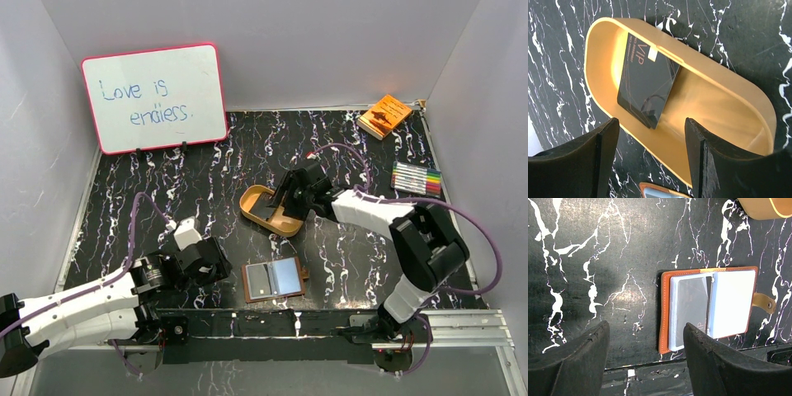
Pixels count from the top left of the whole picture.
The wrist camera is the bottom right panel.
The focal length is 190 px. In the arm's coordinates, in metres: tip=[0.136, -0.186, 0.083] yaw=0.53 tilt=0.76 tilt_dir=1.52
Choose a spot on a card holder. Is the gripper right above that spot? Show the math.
Card holder: at (664, 311)
Where the gripper would land: (616, 305)
Error right in the picture ≈ 0.054 m
Error up in the picture ≈ -0.012 m
Picture right, in the arm's axes = (cos(yaw), sin(yaw)) = (cos(0.53), sin(0.53)) = (0.863, 0.506)
Picture up, in the arm's axes = (-sin(yaw), cos(yaw)) = (-0.506, 0.863)
Move = error right × picture right + error up × picture up = 0.054 × (0.863, 0.506) + (-0.012) × (-0.506, 0.863) = (0.053, 0.017) m
New position = tip + move = (0.136, -0.186) + (0.053, 0.017) = (0.189, -0.169) m
Distance to move = √(0.053² + 0.017²) = 0.056 m
Lined up (within 0.02 m)? 0.056 ≥ 0.02, so no
